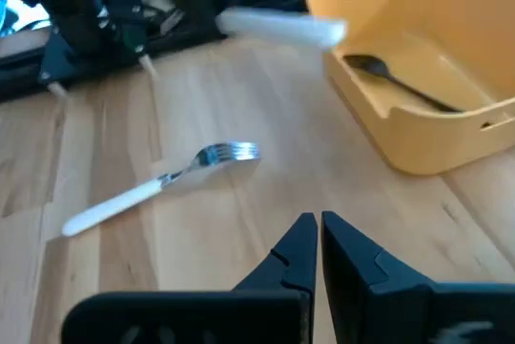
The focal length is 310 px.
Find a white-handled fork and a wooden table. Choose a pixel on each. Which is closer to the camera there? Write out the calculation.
White-handled fork: at (158, 183), depth ≈ 25.5 cm
Wooden table: at (216, 249), depth ≈ 22.6 cm
Depths: 22.6 < 25.5
Answer: wooden table
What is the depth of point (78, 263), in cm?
23.3
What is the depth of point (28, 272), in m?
0.233
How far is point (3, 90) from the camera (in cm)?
35.8
